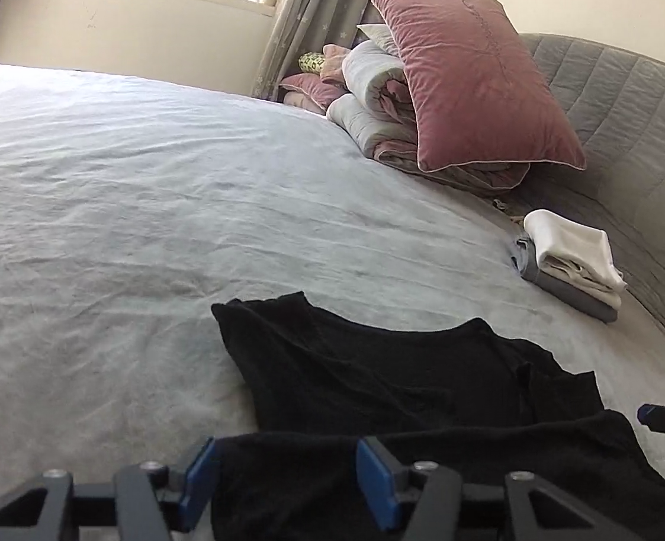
Point to a grey bed.
(53, 219)

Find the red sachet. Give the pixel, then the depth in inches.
no red sachet in this image

Depth to the grey quilted headboard, please. Report lengths in inches. A rough figure will do.
35 inches

Check whether the camera can see a dusty-pink velvet pillow. (yes/no)
yes

